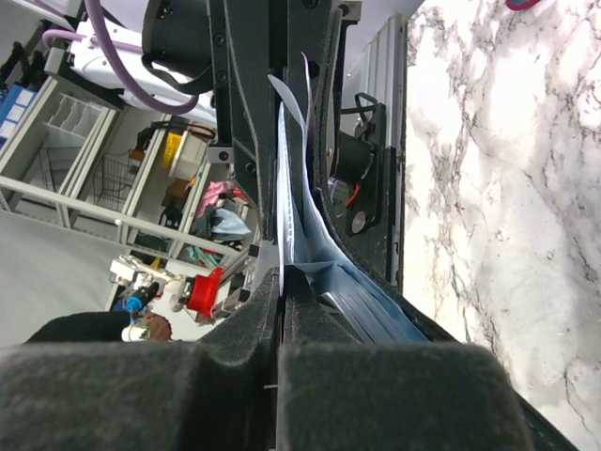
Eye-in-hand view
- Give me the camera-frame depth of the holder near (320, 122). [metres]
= 0.155
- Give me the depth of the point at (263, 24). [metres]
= 0.154
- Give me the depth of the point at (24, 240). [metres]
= 2.217
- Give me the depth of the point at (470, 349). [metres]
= 0.033
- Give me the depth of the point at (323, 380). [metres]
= 0.032
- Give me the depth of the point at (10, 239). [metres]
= 2.191
